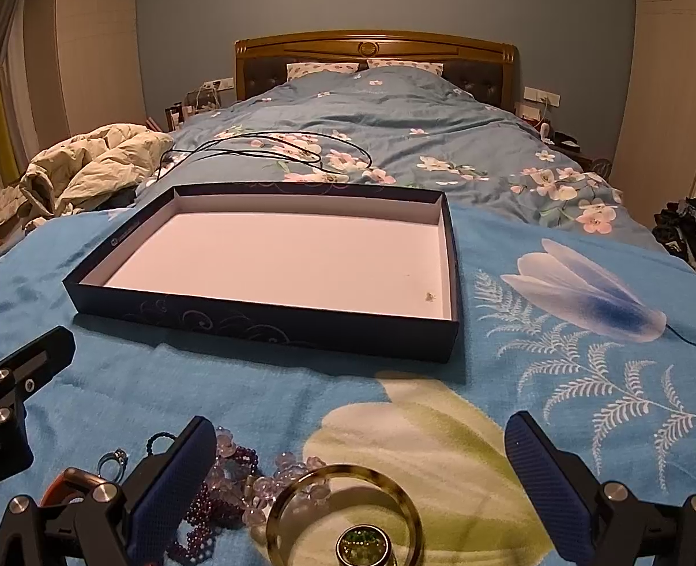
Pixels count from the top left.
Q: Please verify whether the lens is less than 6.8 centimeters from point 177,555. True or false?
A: False
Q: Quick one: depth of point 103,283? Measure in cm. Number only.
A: 26.8
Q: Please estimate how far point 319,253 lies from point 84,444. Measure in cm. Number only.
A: 22.6
